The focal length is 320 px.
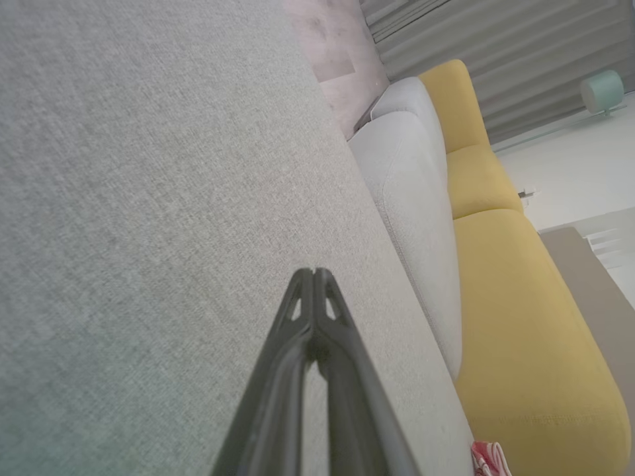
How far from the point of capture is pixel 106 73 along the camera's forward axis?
13.2cm

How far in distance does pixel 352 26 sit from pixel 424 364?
9.034 ft

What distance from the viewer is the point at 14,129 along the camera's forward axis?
10.0 centimetres

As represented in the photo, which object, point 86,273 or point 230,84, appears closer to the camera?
point 86,273

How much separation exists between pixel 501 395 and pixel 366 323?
72.5cm

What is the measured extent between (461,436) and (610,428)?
505mm

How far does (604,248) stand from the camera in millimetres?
1668

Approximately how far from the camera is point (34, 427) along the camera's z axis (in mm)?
86

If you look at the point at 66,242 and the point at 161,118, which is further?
the point at 161,118

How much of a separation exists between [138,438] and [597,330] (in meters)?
1.504

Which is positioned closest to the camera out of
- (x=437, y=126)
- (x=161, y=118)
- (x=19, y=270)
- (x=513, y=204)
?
(x=19, y=270)

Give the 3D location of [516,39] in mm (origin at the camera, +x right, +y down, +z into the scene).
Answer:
(1785, -1788, 2928)

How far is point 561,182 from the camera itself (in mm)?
2131

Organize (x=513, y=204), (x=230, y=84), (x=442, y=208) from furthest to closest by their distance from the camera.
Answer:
(x=513, y=204) > (x=442, y=208) > (x=230, y=84)

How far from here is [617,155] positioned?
6.867ft

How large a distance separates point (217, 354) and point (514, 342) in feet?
3.207

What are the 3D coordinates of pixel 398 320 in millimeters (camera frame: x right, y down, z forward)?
(83, 86, 330)

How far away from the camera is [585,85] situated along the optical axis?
8.563 feet

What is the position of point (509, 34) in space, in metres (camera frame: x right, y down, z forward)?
(1.722, -1.832, 2.924)

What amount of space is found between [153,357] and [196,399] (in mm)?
26

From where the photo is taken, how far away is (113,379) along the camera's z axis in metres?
0.105

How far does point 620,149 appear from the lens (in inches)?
84.37

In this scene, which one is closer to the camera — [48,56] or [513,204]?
[48,56]
